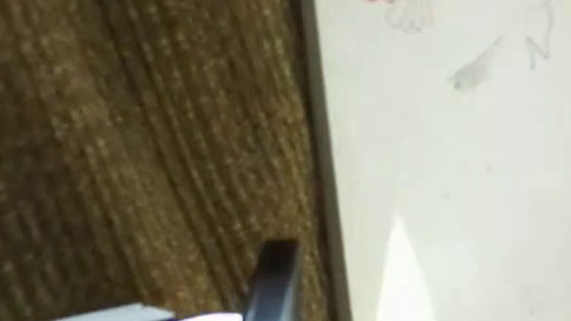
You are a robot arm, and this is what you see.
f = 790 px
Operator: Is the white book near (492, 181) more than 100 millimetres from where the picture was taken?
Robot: Yes
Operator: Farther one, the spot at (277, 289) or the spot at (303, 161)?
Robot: The spot at (303, 161)
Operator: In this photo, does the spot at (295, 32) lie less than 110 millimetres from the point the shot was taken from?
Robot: No
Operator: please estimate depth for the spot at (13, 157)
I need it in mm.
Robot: 154 millimetres
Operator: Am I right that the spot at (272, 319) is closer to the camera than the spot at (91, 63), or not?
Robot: Yes
